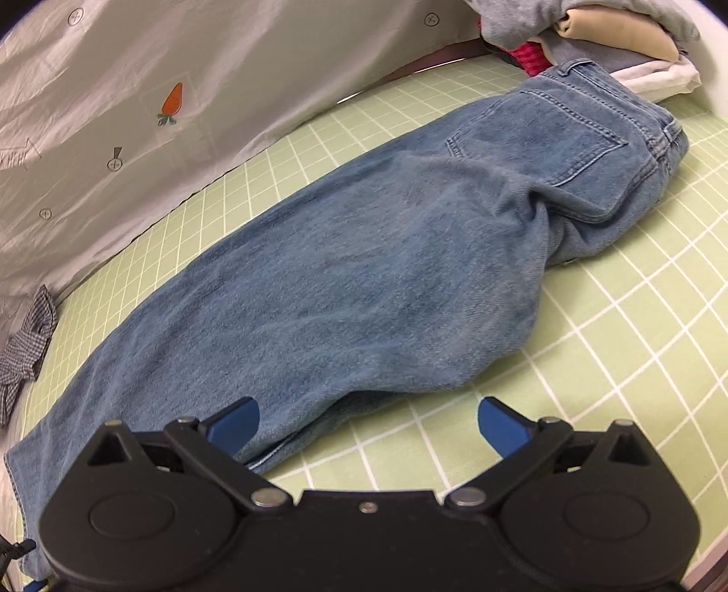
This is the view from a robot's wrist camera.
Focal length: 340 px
camera depth of the surface at (x=427, y=472) = 175 millimeters
the green grid mat at (x=614, y=342) distance from lens = 175 millimeters
viewer distance to the surface at (x=117, y=190) = 417 millimeters
